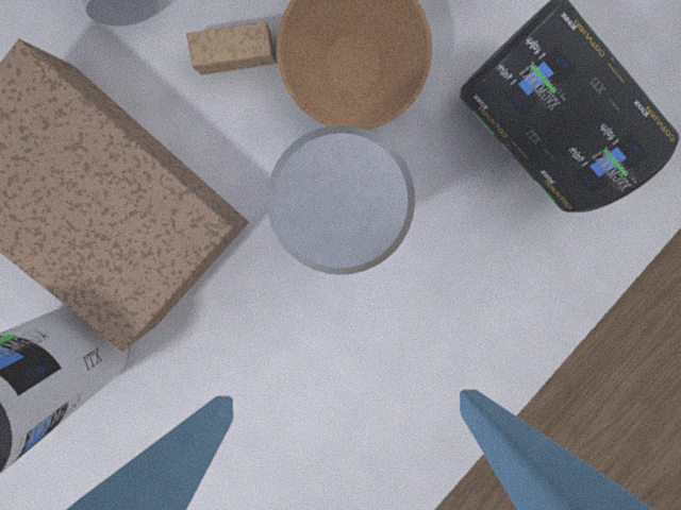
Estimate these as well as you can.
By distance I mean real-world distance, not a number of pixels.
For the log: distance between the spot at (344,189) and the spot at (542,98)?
Roughly 13.1 centimeters.
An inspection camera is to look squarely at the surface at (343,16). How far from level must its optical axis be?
Roughly 49°.
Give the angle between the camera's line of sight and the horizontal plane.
Roughly 81°.
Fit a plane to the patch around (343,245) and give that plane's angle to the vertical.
Roughly 90°.
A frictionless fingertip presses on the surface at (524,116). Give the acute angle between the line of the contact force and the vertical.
Roughly 51°.
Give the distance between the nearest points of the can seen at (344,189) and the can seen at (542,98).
Roughly 6.7 centimeters.
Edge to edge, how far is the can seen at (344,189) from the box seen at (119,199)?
Roughly 3.4 centimeters.
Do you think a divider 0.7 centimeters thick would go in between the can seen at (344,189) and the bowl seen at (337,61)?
Yes.
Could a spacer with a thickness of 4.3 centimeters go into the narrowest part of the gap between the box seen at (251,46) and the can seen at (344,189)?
Yes.
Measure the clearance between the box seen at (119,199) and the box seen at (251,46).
Roughly 5.5 centimeters.
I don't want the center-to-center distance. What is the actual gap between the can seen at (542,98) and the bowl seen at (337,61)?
Roughly 2.2 centimeters.
